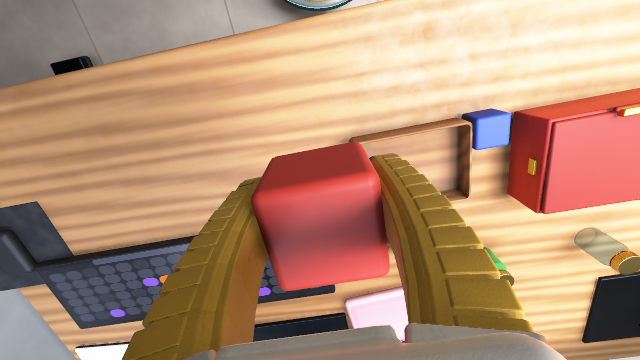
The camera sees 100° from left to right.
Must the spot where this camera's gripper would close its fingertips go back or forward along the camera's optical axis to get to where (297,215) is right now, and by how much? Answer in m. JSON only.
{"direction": "back", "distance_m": 0.047}

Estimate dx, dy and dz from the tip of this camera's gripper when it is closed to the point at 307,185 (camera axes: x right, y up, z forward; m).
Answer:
(-0.007, 0.003, -0.050)

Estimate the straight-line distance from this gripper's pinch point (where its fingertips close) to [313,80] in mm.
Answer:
380

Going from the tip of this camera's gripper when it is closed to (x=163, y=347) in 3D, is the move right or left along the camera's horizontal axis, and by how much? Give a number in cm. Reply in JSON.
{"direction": "left", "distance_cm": 3.9}

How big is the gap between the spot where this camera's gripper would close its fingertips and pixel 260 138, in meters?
0.402

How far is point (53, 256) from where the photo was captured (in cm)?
65.5

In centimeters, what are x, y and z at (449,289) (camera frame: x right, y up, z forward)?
(3.1, -2.6, 6.4)

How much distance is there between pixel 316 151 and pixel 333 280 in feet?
0.237

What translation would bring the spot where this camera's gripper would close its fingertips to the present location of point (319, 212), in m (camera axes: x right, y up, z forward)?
(-0.001, -0.009, -0.048)

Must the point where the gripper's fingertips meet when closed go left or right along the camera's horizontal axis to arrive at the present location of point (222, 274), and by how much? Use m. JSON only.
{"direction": "left", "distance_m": 0.034}

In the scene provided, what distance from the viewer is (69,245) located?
0.645 metres

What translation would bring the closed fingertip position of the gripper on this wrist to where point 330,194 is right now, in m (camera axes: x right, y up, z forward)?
(0.003, 0.000, -0.051)

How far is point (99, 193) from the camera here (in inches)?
23.25

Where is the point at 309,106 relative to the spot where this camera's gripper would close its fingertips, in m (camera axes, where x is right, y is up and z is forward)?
(-0.021, 0.147, 0.348)

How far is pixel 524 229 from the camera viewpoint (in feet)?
2.040

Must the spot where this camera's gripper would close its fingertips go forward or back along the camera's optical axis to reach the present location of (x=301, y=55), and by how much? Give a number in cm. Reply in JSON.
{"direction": "forward", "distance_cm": 31.3}

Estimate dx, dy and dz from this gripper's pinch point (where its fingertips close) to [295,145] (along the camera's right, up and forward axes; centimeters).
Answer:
(-5.1, 7.6, 37.8)

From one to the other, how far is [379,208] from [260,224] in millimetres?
55

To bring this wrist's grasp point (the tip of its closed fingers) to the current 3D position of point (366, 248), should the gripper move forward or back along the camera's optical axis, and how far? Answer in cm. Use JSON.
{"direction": "back", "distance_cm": 4.0}

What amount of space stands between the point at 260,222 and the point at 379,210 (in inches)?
2.15
